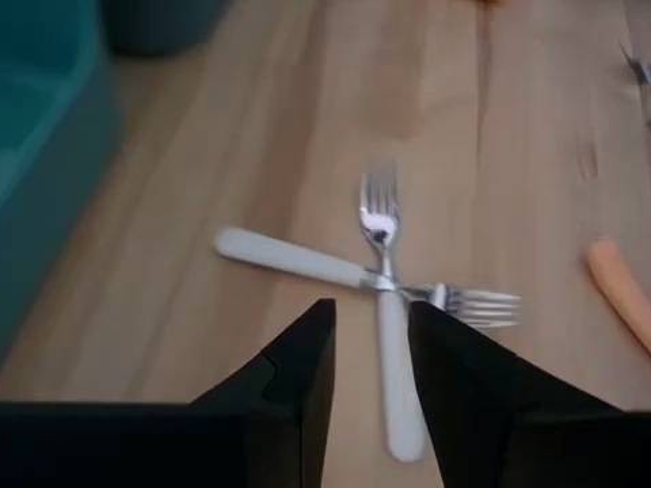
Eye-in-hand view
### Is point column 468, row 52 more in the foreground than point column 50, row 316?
No

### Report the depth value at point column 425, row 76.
Approximately 33.2 centimetres

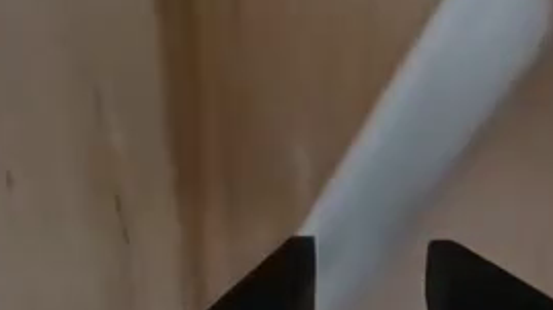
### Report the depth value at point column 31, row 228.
Approximately 11.9 centimetres

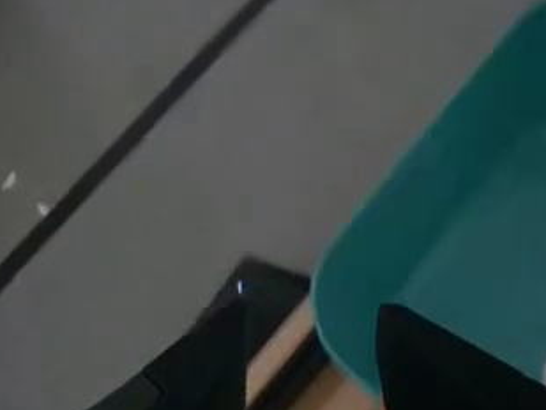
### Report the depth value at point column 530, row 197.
Approximately 40.4 centimetres

